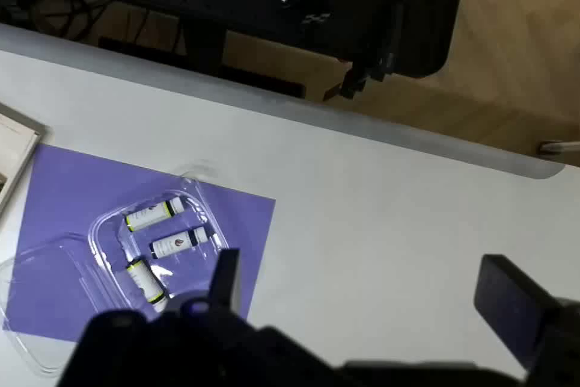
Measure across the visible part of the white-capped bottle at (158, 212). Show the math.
Physical size ≈ 7.9 cm
Edge pixels: (126, 225), (181, 203)
Size in pixels = √((181 − 126)² + (225 − 203)²) = 59 px
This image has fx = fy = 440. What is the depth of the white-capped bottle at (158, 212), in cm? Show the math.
Distance = focal length × physical size ÷ size in pixels = 440 × 7.9 ÷ 59 = 58.9 cm
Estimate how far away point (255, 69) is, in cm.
140.8
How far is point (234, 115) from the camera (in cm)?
62.5
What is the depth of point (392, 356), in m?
0.707
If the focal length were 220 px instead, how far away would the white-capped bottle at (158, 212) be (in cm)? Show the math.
Distance = focal length × physical size ÷ size in pixels = 220 × 7.9 ÷ 59 = 29.5 cm
